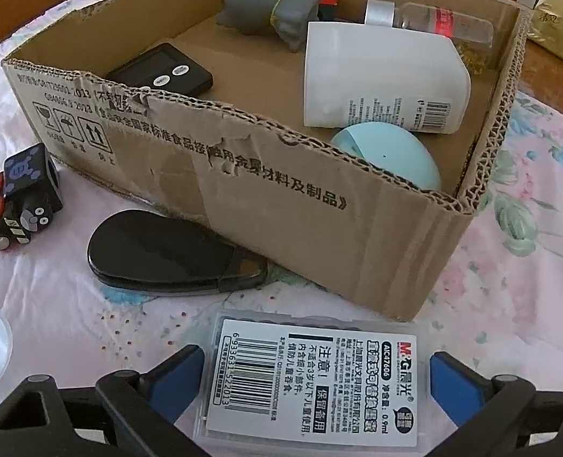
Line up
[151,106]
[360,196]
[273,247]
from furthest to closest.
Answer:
[273,247] > [151,106] > [360,196]

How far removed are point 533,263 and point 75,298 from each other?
229mm

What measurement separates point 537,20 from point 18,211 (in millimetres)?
485

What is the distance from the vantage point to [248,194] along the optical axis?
14.3 cm

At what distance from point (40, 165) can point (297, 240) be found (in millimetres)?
151

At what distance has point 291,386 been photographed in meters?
0.139

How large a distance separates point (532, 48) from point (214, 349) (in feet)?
1.398

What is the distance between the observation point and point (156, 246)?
17.4 cm

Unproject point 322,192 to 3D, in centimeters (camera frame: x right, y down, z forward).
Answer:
(1.2, -1.1, 12.1)

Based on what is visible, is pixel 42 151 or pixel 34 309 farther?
pixel 42 151

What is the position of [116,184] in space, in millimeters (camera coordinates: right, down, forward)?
(-88, -25, 200)

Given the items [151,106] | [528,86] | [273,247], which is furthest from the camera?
[528,86]

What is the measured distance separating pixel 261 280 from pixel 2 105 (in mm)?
289

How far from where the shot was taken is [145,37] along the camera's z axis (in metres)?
0.266

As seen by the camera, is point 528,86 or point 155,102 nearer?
point 155,102

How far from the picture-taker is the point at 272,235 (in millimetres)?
154

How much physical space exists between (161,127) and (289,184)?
5.5cm

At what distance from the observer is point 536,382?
0.459ft

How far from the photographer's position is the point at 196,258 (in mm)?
170

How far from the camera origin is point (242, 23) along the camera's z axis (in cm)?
26.9

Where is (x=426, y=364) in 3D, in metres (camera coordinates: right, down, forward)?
(0.058, 0.055, 0.148)

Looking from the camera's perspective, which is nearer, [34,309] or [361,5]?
[34,309]

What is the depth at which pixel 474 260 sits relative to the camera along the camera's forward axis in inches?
7.04
